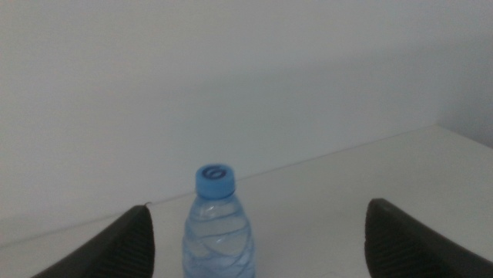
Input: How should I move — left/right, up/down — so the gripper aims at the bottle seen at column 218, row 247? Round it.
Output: Left 3 centimetres and down 11 centimetres.
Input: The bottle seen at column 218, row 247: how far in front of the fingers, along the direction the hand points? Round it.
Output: 13 centimetres.
